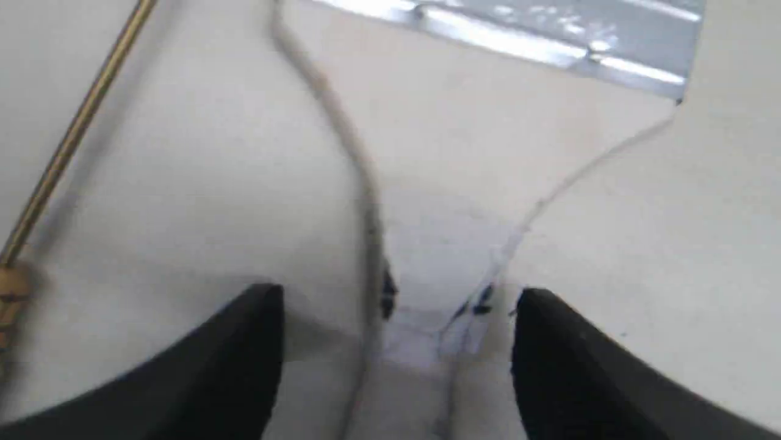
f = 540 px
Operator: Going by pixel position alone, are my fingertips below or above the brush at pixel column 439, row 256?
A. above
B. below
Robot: B
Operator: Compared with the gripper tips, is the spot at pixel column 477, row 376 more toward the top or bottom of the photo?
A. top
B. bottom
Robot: B
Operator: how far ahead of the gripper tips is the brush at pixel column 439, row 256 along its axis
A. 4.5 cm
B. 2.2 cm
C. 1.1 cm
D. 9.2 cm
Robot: C
